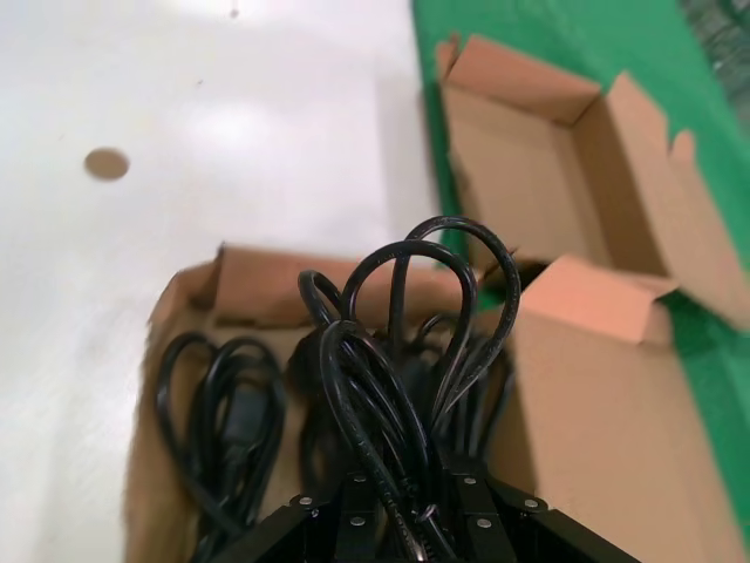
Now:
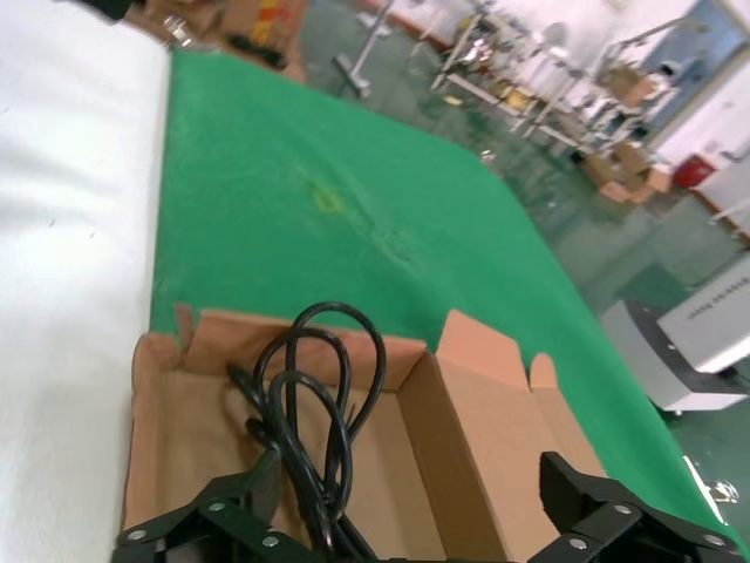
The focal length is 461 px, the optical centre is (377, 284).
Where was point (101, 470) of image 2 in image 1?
[412, 122]
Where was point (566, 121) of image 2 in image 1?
out of view
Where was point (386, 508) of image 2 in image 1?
[562, 184]
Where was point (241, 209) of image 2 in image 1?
out of view
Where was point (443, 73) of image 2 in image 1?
out of view
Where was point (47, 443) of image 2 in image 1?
[386, 103]
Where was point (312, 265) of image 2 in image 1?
[511, 40]
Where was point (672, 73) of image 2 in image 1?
out of view
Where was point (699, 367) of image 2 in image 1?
out of view
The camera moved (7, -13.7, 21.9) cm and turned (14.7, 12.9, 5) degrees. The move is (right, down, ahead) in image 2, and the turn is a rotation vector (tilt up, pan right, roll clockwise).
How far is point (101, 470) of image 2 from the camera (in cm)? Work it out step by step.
Match in image 1: (412, 122)
Lens distortion: small
With the camera's turn undone = (412, 122) rotated by (-14.7, -12.9, -5) degrees = (299, 248)
Shift in y = 248 - 470 = -222 px
Pixels from centre = 248 - 284 = -36 px
Depth = (focal length × move down - pixels from centre × move ahead) / shift = (461 × (-13.7) - (-36) × 21.9) / (-222) = (-6315.7 - (-788.4)) / (-222) = -5527.3 / (-222) = 24.9 cm
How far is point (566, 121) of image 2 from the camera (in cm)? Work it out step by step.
Match in image 1: out of view, so can't triangulate
Depth by eye ≈ 494.3 cm
